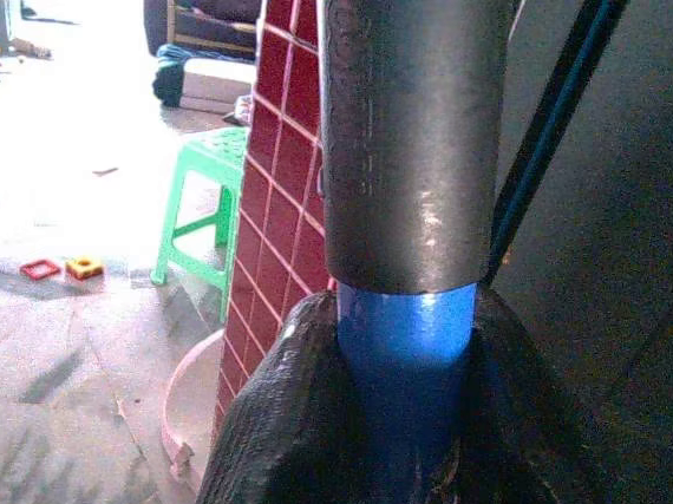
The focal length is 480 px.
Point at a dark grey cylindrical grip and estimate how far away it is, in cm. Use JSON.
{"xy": [413, 67], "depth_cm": 5.6}
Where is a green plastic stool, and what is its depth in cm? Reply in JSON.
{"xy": [214, 154], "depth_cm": 111.4}
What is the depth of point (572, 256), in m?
0.353
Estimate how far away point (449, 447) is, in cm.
7.4
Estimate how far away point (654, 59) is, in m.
0.275
